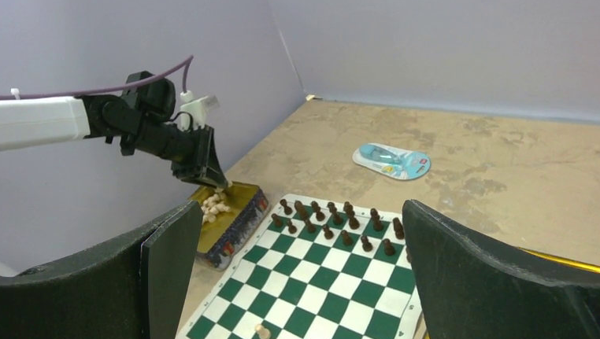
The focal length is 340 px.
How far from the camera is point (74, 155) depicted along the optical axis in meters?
0.668

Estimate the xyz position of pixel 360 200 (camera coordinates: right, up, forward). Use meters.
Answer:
(0.109, -0.057, 0.617)

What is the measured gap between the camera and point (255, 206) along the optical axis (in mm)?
657

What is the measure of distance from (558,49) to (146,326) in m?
0.686

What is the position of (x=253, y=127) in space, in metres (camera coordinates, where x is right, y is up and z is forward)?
(-0.127, 0.115, 0.948)

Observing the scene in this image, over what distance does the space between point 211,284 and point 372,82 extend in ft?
1.940

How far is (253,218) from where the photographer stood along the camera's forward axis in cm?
65.6

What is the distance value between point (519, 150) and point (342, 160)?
324mm

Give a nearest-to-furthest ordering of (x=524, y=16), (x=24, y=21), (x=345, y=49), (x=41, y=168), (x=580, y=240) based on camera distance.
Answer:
(x=580, y=240), (x=524, y=16), (x=24, y=21), (x=41, y=168), (x=345, y=49)

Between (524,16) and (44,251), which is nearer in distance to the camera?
(524,16)

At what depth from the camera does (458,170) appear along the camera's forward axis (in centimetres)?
58.8

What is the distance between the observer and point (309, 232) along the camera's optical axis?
1.976 feet

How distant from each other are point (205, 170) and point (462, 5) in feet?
1.767

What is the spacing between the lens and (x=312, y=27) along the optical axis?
2.817 feet

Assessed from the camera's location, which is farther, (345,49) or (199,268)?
(345,49)

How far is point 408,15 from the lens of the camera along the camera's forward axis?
676 millimetres

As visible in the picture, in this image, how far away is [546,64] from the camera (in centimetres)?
56.9

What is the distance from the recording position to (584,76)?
0.544 m

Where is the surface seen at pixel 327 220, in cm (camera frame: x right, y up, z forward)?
(4.8, -9.1, 60.9)

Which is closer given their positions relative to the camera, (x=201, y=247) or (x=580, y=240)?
(x=580, y=240)

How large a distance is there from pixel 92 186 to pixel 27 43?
27.9 cm

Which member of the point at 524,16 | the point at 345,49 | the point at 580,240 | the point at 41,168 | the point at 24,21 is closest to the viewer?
the point at 580,240

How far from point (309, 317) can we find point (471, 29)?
567 mm
